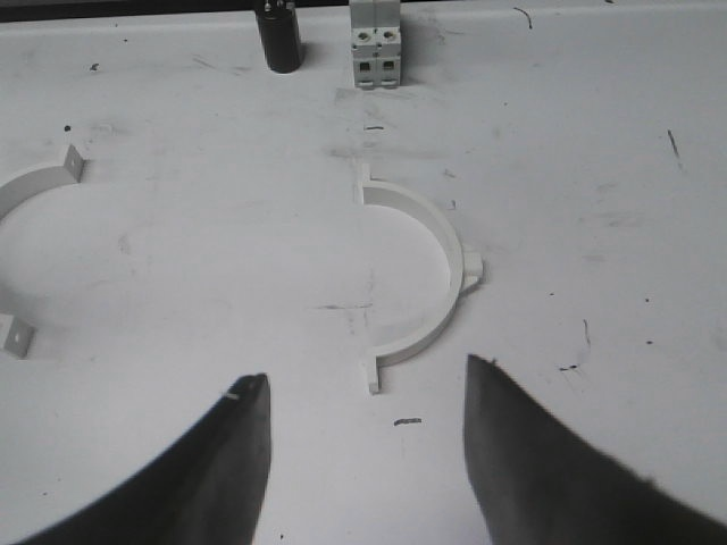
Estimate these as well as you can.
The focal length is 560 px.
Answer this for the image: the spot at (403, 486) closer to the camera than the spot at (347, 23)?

Yes

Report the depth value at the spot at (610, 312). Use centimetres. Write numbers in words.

Thirty-four centimetres

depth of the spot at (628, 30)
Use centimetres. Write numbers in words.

Forty-five centimetres

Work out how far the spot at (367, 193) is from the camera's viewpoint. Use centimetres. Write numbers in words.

Thirty-eight centimetres

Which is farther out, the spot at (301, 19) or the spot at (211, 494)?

The spot at (301, 19)

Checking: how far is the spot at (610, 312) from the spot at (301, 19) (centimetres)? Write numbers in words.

Thirty-four centimetres

